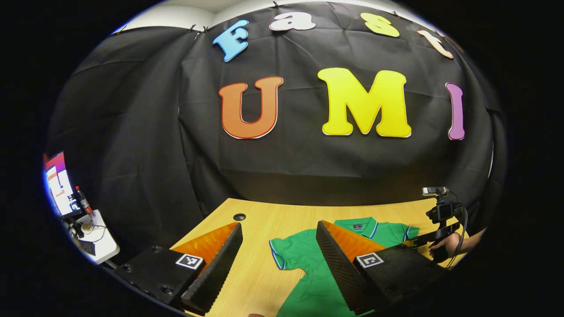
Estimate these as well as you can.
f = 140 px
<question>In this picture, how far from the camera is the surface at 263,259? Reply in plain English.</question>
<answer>Maybe 0.257 meters.</answer>
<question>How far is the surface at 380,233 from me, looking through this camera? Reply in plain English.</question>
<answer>Somewhere near 0.260 meters.</answer>
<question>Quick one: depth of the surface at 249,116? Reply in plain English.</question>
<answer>Roughly 0.445 meters from the viewpoint.</answer>
